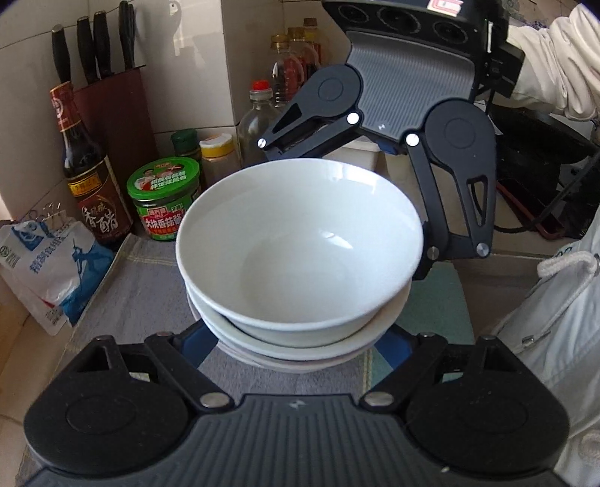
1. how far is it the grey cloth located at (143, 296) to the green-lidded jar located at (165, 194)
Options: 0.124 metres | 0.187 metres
0.124 metres
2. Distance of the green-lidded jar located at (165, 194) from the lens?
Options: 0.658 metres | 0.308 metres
0.308 metres
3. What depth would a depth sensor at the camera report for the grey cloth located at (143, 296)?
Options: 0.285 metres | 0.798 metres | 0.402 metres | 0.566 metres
0.285 metres
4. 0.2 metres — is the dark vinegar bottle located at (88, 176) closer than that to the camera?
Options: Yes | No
No
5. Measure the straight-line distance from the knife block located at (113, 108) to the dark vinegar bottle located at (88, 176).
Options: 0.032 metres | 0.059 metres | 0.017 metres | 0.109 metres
0.109 metres
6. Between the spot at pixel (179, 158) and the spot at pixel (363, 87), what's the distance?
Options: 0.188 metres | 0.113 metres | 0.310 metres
0.310 metres
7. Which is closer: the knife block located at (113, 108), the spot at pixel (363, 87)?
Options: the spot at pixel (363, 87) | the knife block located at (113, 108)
the spot at pixel (363, 87)
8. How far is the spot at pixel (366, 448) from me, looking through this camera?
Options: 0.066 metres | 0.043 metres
0.043 metres
